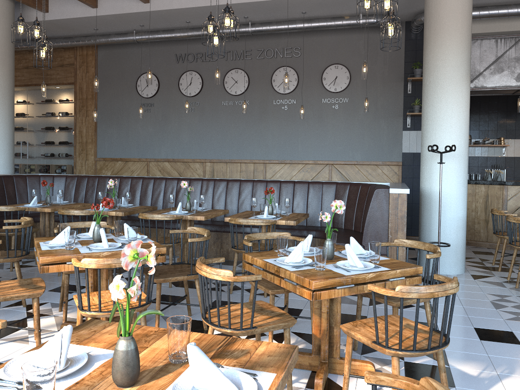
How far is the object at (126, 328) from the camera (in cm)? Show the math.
Edge pixels: (133, 240), (137, 380)
Real size ≈ 39.9 cm
Size in the image = √((137 − 133)² + (380 − 240)²) = 140 px
Focal length ≈ 450 px
Depth = focal length × real size ÷ size in the image = 450 × 39.9 ÷ 140 = 128.2 cm
